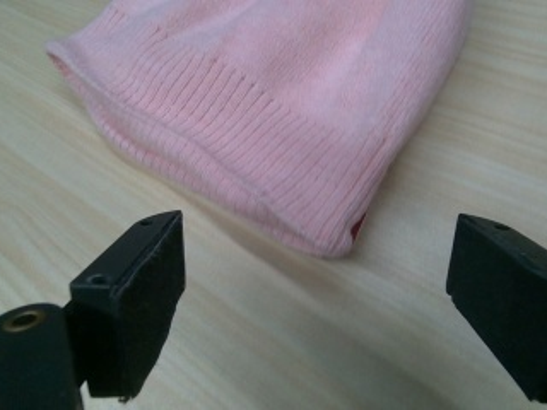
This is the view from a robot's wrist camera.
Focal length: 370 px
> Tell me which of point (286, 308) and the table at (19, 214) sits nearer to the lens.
point (286, 308)
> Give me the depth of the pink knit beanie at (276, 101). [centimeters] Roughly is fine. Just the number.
16
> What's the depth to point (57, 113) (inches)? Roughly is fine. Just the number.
8
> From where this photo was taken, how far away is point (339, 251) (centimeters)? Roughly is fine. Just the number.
13
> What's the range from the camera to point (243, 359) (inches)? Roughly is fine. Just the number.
5
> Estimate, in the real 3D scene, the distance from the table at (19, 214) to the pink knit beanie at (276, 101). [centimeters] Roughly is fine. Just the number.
14
